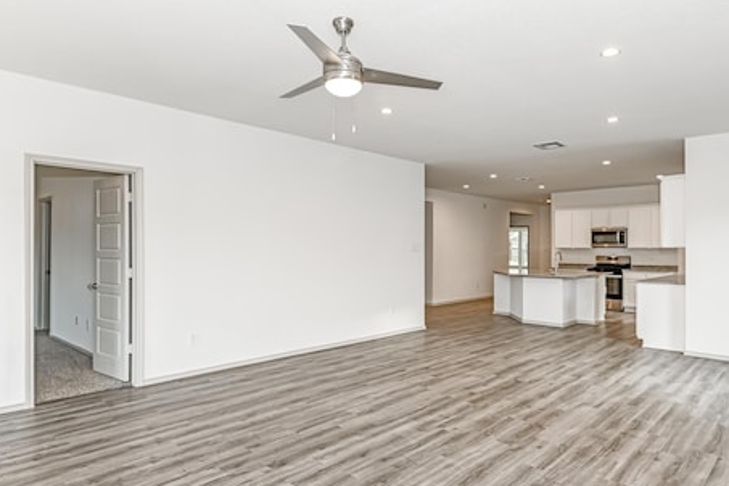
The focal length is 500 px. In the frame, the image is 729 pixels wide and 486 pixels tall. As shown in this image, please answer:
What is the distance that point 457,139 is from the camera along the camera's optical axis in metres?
6.07

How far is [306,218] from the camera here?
21.0 ft

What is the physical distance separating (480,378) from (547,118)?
275 centimetres

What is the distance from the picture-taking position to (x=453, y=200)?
11636mm

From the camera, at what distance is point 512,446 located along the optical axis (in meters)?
3.28

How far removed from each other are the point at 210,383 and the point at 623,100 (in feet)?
15.4

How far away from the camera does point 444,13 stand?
2801 mm

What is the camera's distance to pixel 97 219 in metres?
5.62

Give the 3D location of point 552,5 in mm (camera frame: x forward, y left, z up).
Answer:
(2632, -1027, 1287)

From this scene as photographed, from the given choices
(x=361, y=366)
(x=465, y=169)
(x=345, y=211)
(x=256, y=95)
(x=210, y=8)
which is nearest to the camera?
(x=210, y=8)

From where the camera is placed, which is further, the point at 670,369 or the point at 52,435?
the point at 670,369

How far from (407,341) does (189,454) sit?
405 centimetres

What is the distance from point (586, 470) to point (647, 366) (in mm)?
3086

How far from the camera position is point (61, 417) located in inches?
165

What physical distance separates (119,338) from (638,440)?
4.69m

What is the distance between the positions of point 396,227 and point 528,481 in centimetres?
514

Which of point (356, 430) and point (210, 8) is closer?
point (210, 8)

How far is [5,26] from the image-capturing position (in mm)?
3375

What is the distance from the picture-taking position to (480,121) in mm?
5213

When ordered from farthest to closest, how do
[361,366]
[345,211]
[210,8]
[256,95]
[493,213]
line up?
1. [493,213]
2. [345,211]
3. [361,366]
4. [256,95]
5. [210,8]

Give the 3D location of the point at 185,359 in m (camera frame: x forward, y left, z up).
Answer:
(5.33, 1.79, -1.19)

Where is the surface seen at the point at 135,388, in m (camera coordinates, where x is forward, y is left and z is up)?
(4.98, 2.13, -1.38)

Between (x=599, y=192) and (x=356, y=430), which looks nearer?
(x=356, y=430)
